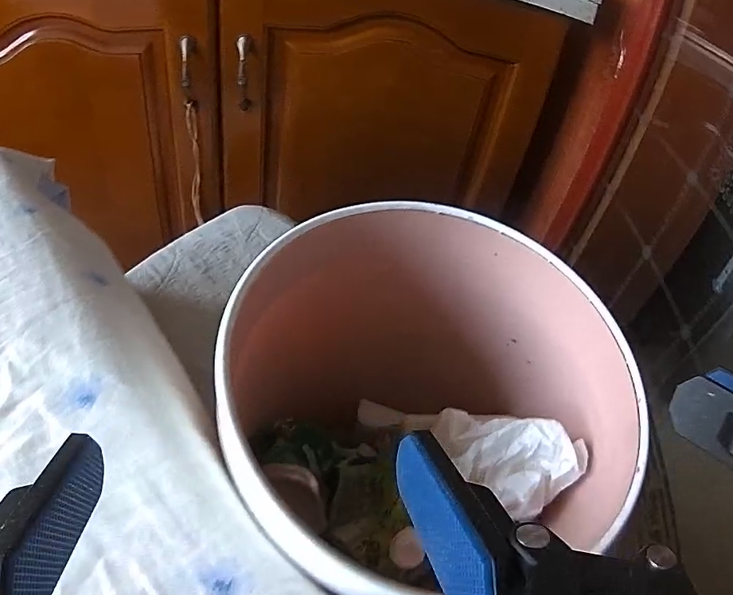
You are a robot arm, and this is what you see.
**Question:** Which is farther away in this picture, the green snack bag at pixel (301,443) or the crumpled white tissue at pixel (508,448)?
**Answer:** green snack bag

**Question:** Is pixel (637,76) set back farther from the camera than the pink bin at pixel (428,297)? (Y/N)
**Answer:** Y

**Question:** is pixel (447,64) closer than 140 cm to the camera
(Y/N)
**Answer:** Y

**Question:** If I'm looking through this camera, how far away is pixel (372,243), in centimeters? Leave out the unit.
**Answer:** 27

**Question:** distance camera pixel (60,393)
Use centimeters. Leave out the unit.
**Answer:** 17

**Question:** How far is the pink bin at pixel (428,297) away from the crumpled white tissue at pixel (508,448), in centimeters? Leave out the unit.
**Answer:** 11

